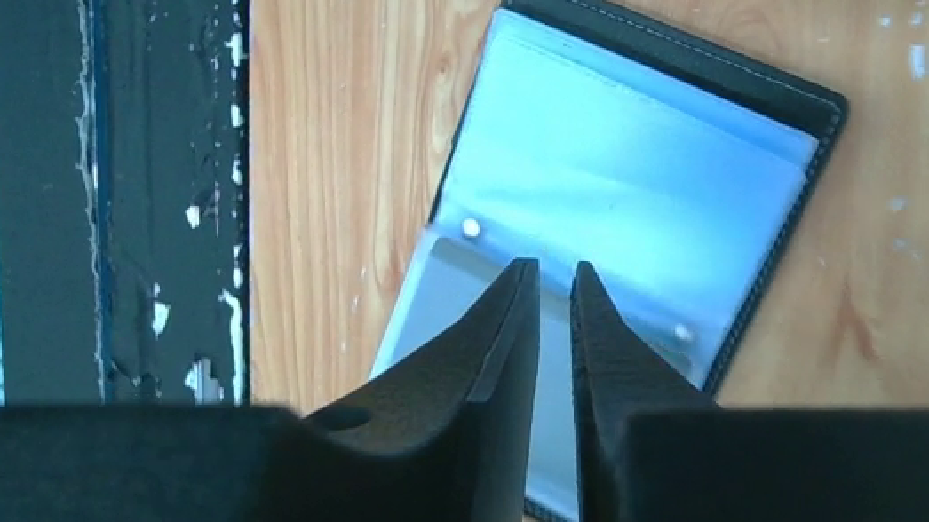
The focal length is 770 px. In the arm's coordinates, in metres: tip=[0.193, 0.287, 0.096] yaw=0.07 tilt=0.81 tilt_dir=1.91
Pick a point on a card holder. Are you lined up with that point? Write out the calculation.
Card holder: pixel (642, 146)
Spot straight below the gripper: (629, 221)
Gap right in the image ≈ 0.004 m
Gap up in the image ≈ 0.022 m
Image right, in the arm's axes = (cos(yaw), sin(yaw)) = (cos(0.07), sin(0.07)) = (0.998, 0.070)
Image up, in the arm's axes = (-sin(yaw), cos(yaw)) = (-0.070, 0.998)
Move = gap right × image right + gap up × image up = 0.004 × (0.998, 0.070) + 0.022 × (-0.070, 0.998) = (0.002, 0.022) m
Target = tip + move = (0.193, 0.287) + (0.002, 0.022) = (0.195, 0.309) m
Length of the move = √(0.002² + 0.022²) = 0.022 m
Lined up (within 0.02 m)? 0.022 ≥ 0.02, so no
